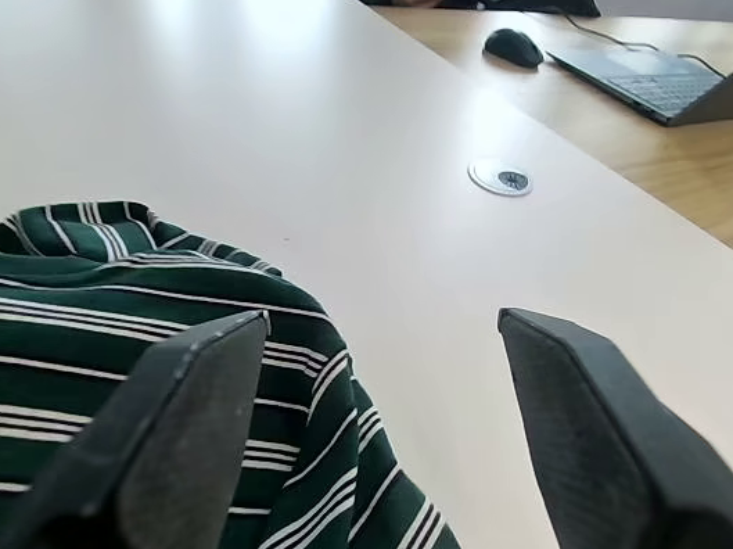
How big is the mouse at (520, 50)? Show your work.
Real size: about 8.8 cm
Edges: (488, 36), (543, 60)
Size in pixels = sqrt((543 - 488)^2 + (60 - 36)^2) = 60 px
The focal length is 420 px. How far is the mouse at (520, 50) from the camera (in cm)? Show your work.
Depth = focal length * real size / size in pixels = 420 * 8.8 / 60 = 61.6 cm
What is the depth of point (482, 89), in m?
0.51
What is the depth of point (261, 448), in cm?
16.8
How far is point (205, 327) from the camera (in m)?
0.09
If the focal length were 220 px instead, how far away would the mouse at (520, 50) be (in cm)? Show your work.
Depth = focal length * real size / size in pixels = 220 * 8.8 / 60 = 32.3 cm
